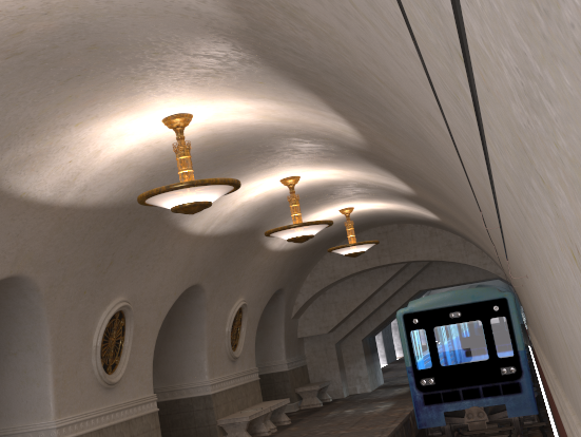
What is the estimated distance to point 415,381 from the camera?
58.5ft

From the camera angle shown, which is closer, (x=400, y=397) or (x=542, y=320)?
(x=542, y=320)

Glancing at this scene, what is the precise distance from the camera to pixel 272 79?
7.27 meters

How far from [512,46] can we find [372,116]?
20.1 ft

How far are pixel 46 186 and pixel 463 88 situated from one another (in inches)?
312

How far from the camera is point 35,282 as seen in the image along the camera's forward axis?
10.2 meters

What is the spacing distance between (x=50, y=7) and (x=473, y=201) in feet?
9.36

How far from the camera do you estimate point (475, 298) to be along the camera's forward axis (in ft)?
58.3

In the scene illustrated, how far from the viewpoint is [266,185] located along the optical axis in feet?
45.0

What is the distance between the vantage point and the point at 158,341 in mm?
16965

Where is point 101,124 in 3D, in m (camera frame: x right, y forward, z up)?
(-1.73, 8.47, 0.87)

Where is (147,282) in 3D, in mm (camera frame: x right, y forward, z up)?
(-2063, 13357, -921)

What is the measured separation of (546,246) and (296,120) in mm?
7700

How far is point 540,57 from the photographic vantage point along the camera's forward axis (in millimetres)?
651

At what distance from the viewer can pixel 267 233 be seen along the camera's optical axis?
528 inches

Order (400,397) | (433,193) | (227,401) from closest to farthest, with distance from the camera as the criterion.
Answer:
(433,193) < (227,401) < (400,397)

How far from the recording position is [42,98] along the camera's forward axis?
736 centimetres

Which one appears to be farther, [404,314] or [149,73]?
[404,314]

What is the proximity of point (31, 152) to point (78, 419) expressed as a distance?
4.58 m

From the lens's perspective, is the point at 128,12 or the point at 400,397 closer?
the point at 128,12

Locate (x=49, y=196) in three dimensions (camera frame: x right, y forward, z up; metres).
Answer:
(-2.44, 9.28, 0.22)

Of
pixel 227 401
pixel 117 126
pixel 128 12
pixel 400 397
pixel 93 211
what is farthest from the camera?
pixel 400 397

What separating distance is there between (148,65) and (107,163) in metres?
2.56
